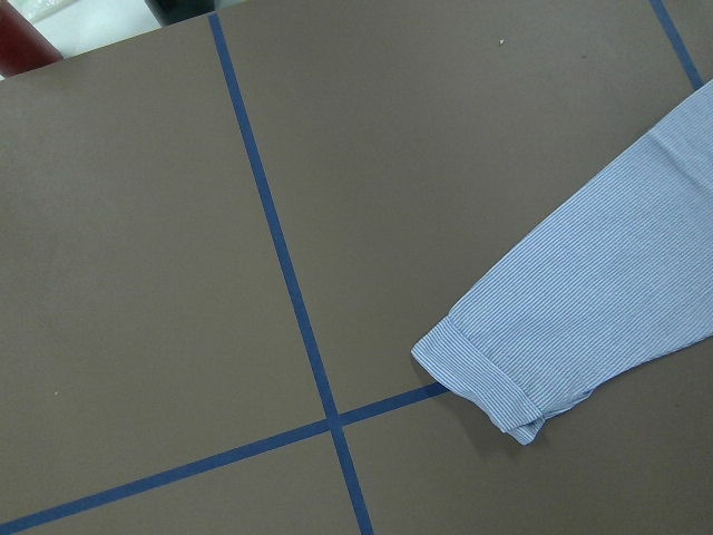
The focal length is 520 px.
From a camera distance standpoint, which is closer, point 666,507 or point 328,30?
point 666,507

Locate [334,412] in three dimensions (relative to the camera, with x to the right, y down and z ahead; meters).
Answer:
(-0.018, 0.117, 0.427)

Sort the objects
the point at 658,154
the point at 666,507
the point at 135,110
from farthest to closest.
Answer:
the point at 135,110 → the point at 658,154 → the point at 666,507

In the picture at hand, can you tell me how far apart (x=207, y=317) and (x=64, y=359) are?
12.9 centimetres

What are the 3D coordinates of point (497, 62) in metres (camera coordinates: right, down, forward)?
(0.129, -0.191, 0.477)

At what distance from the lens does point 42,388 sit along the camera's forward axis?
0.44m

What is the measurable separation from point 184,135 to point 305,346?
0.737ft

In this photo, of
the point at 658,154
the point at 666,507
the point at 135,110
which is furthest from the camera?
the point at 135,110

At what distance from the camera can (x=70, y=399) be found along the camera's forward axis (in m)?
0.44

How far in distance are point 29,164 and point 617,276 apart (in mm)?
536

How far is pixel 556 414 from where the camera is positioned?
1.369ft

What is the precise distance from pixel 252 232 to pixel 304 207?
0.168 ft

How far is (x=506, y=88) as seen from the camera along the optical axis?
47.2cm

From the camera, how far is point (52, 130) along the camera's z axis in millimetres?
484

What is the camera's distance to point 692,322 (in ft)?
1.40

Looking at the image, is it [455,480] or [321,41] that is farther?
[321,41]

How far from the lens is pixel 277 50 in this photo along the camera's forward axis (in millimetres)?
489

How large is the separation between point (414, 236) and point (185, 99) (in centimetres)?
25.0

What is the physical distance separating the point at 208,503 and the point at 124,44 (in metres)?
0.43

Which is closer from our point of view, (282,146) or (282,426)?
(282,426)

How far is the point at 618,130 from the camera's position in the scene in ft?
1.51

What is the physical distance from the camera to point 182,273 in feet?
1.49

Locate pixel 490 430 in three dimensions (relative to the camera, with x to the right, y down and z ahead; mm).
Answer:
(109, 130, 421)
